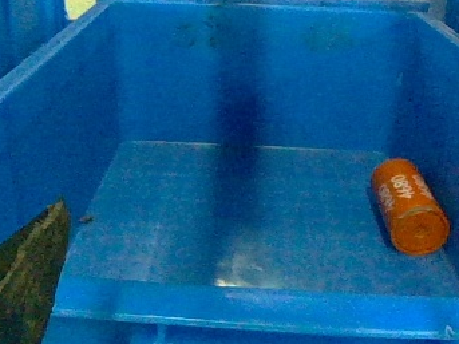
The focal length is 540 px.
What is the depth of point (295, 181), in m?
0.53
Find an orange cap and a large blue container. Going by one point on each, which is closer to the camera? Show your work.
Orange cap: pixel (416, 222), depth: about 41.0 cm
Large blue container: pixel (319, 327), depth: about 14.9 cm
Depths: 14.9 < 41.0
Closer: large blue container
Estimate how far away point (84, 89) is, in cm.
44.3
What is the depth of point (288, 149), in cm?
58.0
